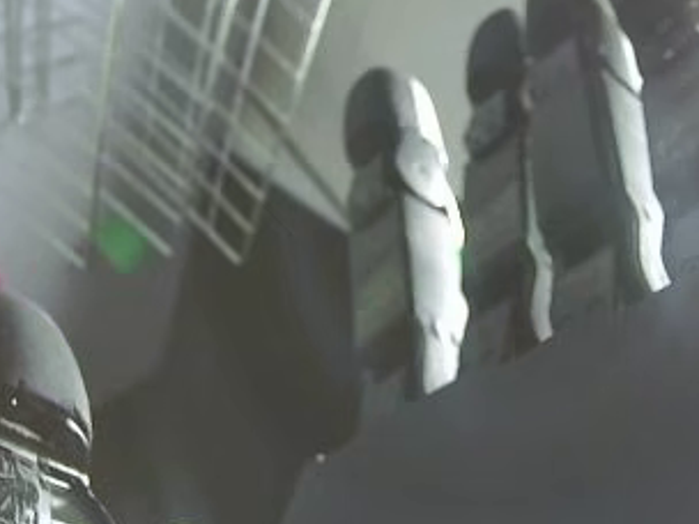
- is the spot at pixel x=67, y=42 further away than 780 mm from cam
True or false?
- false
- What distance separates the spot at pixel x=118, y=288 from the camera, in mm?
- 612 mm
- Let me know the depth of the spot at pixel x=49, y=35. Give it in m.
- 0.372 m
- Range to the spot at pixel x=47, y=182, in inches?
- 17.8 in
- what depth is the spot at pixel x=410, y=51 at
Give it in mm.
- 464 mm
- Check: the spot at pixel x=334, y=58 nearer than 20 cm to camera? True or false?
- false
